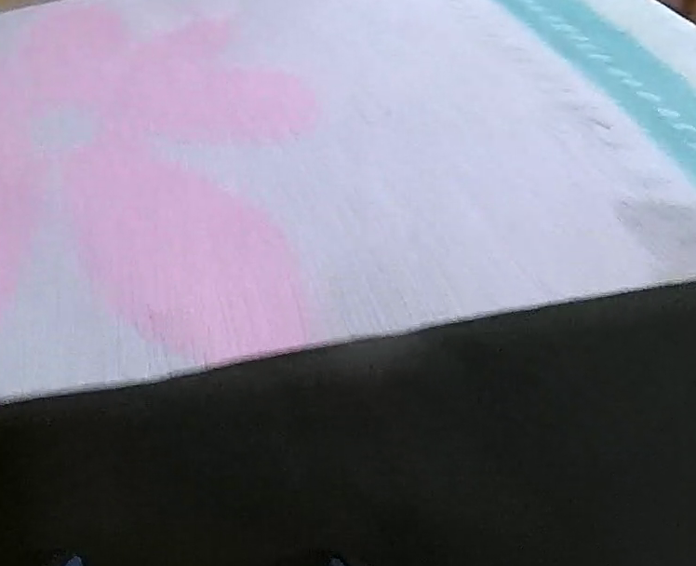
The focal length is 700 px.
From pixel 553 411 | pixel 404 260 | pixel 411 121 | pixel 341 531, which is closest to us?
pixel 341 531

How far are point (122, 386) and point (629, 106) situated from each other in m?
0.334

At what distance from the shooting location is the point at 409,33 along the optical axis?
40.7 cm

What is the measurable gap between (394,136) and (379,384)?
0.488ft

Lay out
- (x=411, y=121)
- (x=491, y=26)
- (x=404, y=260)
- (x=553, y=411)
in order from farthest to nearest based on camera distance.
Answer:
(x=491, y=26) → (x=411, y=121) → (x=404, y=260) → (x=553, y=411)

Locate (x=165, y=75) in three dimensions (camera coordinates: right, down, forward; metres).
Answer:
(-0.086, -0.105, 0.327)

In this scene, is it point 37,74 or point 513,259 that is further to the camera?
point 37,74

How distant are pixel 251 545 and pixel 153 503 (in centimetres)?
2.6

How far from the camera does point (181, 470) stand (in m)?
0.158

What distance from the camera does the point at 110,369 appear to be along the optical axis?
0.605 ft

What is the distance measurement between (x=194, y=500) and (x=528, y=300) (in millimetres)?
134

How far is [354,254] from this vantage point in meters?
0.236

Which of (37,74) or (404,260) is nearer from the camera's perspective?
(404,260)

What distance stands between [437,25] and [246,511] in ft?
1.180

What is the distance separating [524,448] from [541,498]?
0.050 feet

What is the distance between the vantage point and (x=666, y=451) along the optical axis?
0.185 meters

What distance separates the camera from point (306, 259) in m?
0.231

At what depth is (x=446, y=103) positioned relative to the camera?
1.106 feet

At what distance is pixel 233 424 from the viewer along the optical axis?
0.560 ft

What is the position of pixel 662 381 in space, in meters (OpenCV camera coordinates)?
(0.102, 0.027, 0.206)

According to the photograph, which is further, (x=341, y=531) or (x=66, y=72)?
(x=66, y=72)

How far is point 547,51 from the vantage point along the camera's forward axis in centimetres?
42.2

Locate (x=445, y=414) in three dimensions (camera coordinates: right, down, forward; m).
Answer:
(0.027, 0.034, 0.183)
